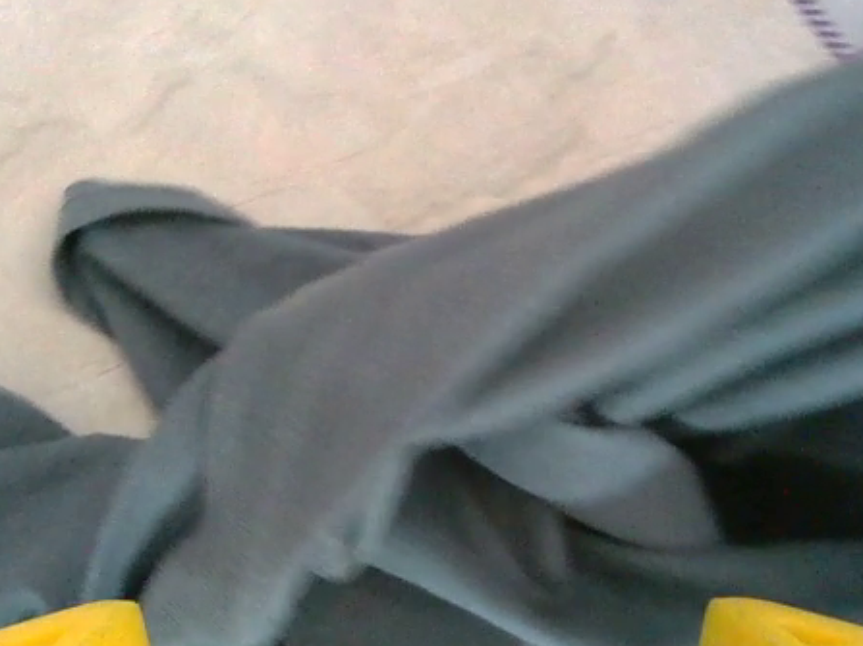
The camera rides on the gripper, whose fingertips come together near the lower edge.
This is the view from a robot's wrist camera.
(1) Which side of the fingers is the fabric at pixel (431, 517) on, and how far over? Give it in millimeters.
Solution: 3 mm right
(2) Is the fabric at pixel (431, 517) still farther away than 40 mm along the line the tool tip is pointing?
A) Yes
B) No
Solution: A
